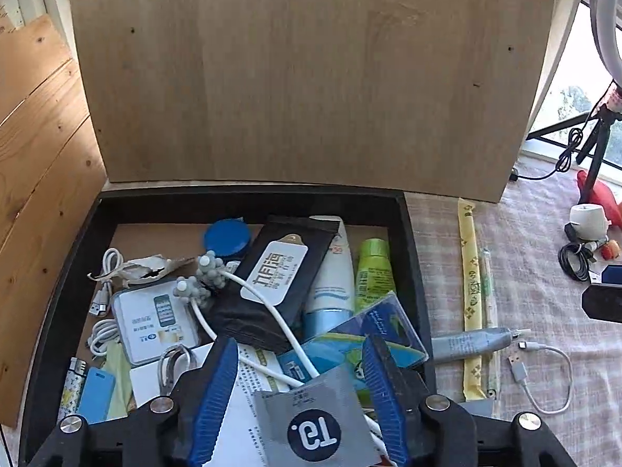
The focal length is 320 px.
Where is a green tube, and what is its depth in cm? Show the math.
Location: (373, 274)
Endpoints: (355, 275), (392, 275)
Apparent size = 392 − 355 = 37 px
Real size ≈ 3.6 cm
Distance from the camera = focal length × real size / apparent size = 320 × 3.6 / 37 = 31.1 cm
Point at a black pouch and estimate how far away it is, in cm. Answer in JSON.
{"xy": [276, 279], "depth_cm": 27.2}
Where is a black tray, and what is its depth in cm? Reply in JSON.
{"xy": [250, 206], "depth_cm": 33.2}
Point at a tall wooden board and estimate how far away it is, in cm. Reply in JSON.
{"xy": [307, 49], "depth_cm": 27.4}
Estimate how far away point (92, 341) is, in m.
0.25
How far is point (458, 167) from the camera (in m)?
0.35
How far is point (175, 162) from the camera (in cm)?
37.6
